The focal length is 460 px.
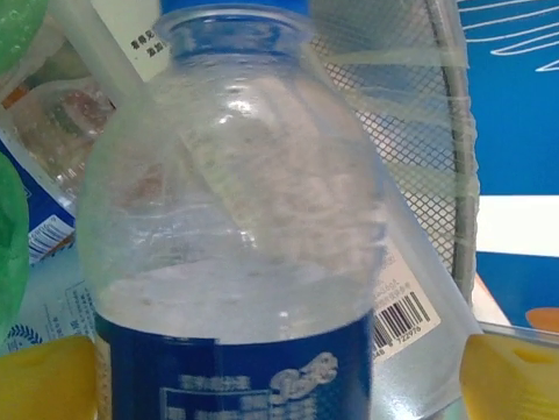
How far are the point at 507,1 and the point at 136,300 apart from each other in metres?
0.316

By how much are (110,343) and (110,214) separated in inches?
0.85

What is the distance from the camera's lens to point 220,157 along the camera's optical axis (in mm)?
74

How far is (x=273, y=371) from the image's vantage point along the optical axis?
7.1 cm

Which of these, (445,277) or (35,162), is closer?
(445,277)

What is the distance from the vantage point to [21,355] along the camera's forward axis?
0.082 meters

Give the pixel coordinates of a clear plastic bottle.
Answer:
(236, 236)

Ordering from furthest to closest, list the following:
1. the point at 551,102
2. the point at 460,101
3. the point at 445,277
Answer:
the point at 551,102 → the point at 460,101 → the point at 445,277

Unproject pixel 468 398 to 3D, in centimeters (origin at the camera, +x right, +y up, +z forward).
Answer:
(3.8, -3.8, 9.4)

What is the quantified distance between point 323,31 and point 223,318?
18.5 cm

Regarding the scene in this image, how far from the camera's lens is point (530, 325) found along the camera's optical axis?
732 mm

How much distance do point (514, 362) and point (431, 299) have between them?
5.5cm

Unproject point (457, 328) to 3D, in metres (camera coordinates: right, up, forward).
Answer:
(0.053, -0.035, 0.137)

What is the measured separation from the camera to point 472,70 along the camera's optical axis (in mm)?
350

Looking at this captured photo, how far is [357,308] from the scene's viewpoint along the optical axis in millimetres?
81

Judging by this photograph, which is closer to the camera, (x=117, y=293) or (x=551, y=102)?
(x=117, y=293)

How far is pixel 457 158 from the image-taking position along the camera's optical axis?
0.209 meters

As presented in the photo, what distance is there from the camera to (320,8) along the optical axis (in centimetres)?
21.3
